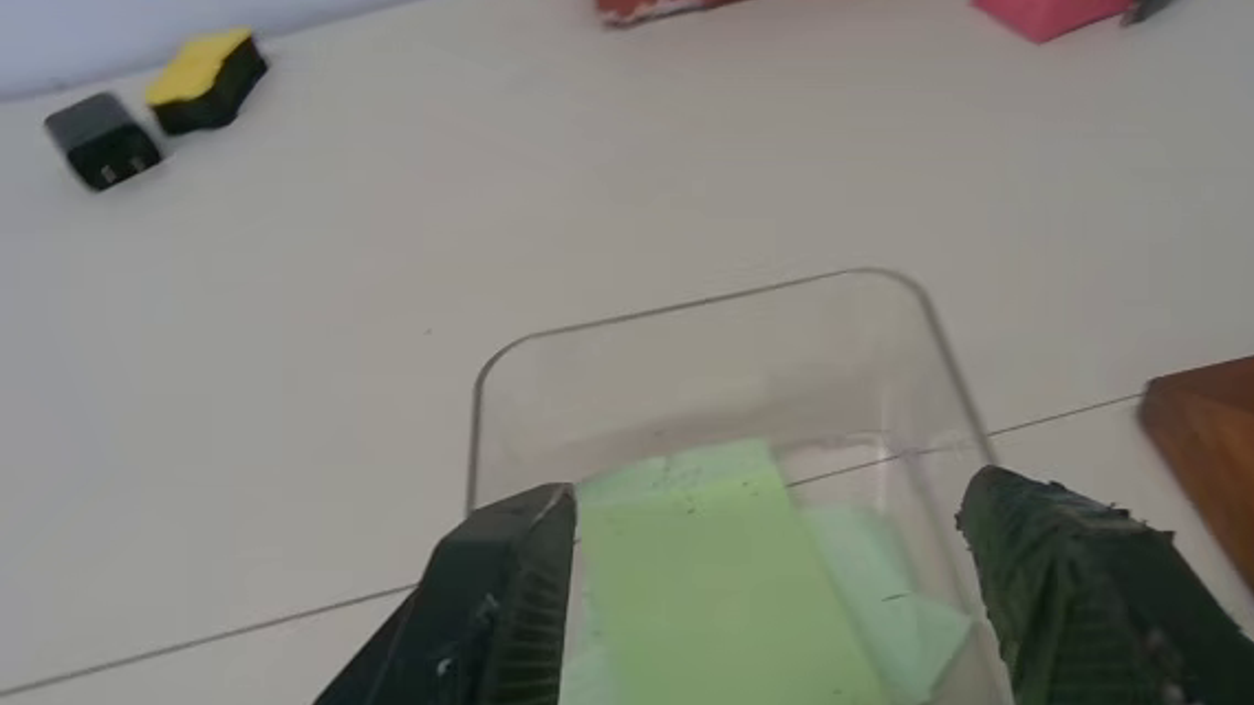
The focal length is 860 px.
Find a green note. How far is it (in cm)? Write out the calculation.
Location: (741, 666)
Opposite edges: (609, 651), (825, 569)
Size in the image = √((825 − 609)² + (651 − 569)²) = 231 px
Physical size ≈ 5.5 cm
Depth = focal length × physical size ÷ size in the image = 860 × 5.5 ÷ 231 = 20.5 cm
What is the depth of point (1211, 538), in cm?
20.2
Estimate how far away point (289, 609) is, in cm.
23.1
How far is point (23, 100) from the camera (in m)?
0.497
